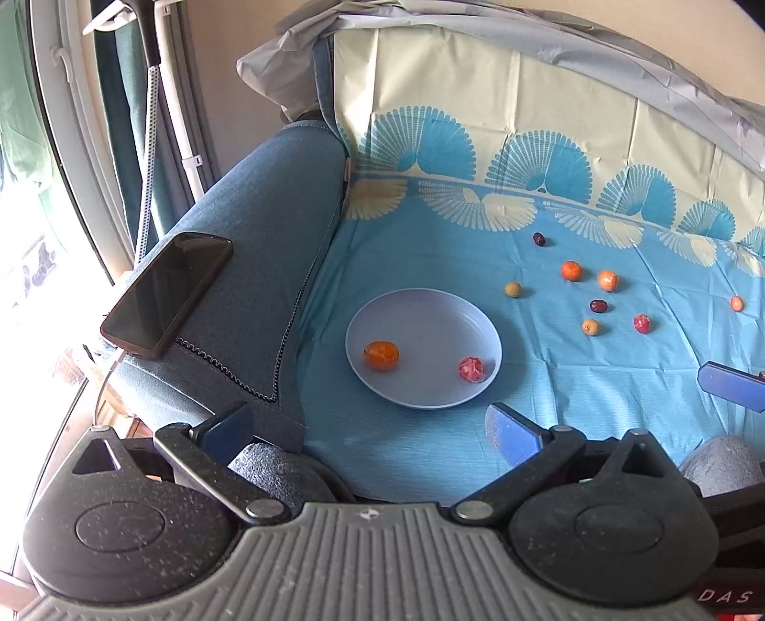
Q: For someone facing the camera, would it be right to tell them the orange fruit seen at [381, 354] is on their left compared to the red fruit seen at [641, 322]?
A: no
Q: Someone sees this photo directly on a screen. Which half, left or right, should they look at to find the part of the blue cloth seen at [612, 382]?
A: right
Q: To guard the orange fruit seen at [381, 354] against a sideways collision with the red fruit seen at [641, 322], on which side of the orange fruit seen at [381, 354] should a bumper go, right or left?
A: right
